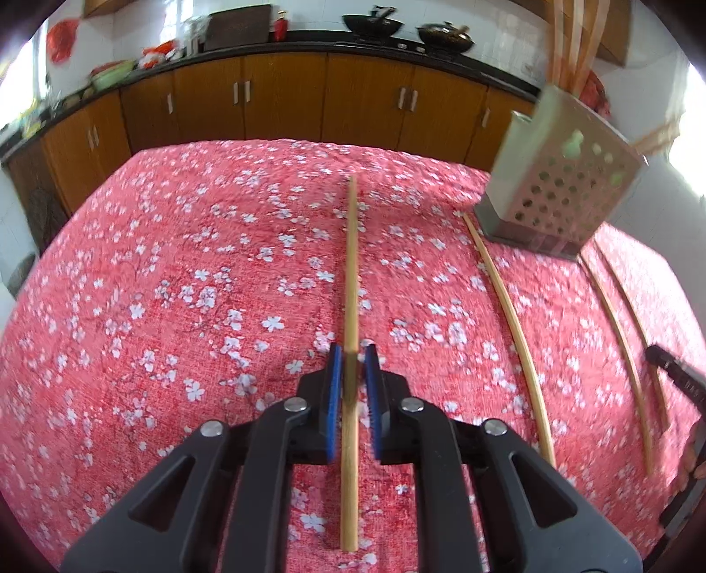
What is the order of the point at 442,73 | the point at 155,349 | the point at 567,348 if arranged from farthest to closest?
the point at 442,73 > the point at 567,348 > the point at 155,349

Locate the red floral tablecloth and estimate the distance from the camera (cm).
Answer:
[177, 287], 14.3 cm

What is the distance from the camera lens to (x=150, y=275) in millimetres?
145

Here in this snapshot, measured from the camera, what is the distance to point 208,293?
14.3 centimetres

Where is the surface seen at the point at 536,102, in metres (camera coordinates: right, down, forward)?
(0.953, -0.963, 0.903)

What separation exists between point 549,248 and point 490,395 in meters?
0.172

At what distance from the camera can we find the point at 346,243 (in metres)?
0.183

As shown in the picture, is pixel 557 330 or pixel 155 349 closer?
pixel 155 349

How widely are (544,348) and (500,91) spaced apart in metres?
1.386

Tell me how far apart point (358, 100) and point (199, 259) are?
1.199 metres

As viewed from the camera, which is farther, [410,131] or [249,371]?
[410,131]

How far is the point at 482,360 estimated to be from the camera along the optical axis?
138mm

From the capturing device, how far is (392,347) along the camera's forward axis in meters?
0.138

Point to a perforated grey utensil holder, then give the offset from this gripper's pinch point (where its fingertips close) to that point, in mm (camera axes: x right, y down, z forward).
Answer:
(561, 199), offset (173, -108, 35)

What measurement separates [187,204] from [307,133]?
1161 millimetres

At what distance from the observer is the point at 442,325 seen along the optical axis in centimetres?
15.0

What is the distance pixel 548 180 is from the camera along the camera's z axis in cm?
15.6

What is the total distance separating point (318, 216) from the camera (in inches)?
7.82

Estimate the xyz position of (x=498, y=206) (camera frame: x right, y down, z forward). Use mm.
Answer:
(123, -68, 196)

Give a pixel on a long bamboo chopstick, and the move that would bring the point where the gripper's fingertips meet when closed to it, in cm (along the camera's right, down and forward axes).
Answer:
[352,265], offset (0.0, -4.9, 3.7)
